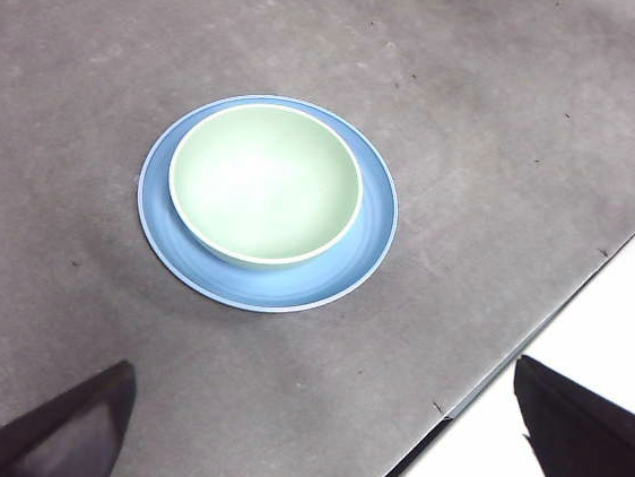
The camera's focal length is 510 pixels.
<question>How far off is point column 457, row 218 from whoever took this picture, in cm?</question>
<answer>44.8</answer>
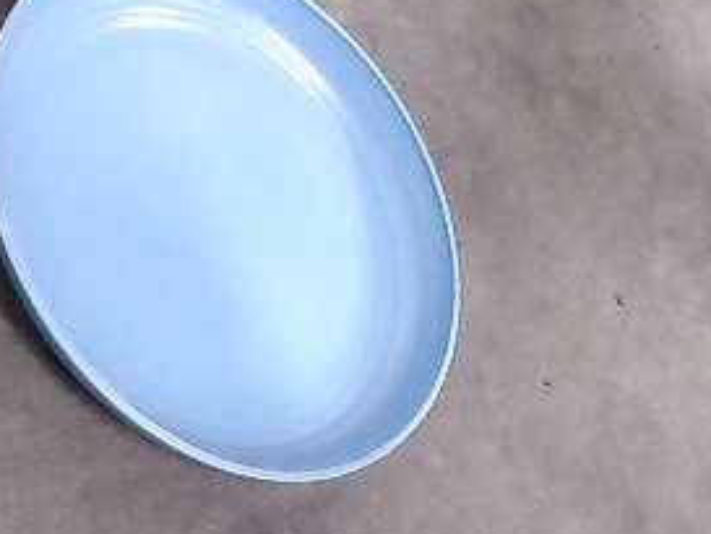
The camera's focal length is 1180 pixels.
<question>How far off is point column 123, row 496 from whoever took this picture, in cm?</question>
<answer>35.8</answer>
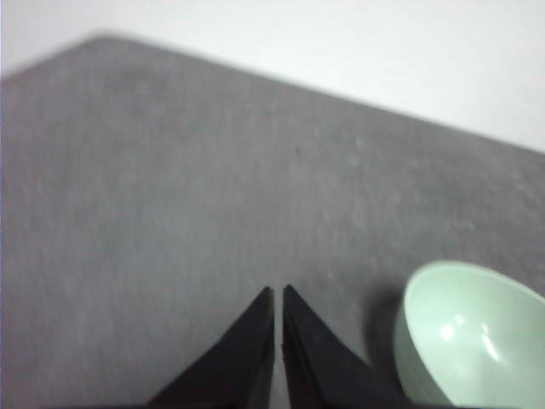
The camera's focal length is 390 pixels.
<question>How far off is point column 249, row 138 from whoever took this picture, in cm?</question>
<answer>46.0</answer>
